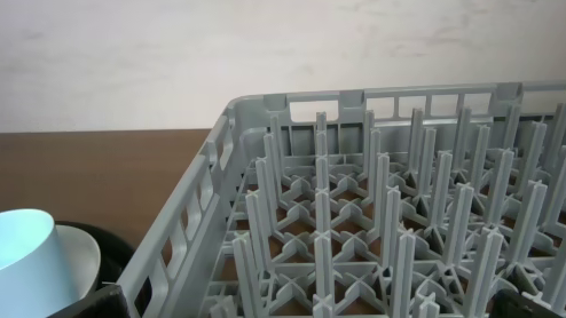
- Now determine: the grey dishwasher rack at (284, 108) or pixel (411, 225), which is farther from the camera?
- I think the grey dishwasher rack at (284, 108).
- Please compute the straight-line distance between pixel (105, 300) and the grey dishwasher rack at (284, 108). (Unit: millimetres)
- I'd say 402 mm.
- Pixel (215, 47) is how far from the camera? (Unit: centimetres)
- Roughly 59.9 cm.
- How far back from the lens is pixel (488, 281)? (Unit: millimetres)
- Its depth is about 235 mm.
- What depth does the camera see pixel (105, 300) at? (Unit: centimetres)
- Approximately 8.6 cm.
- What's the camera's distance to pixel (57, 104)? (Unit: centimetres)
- About 69.3 cm from the camera.
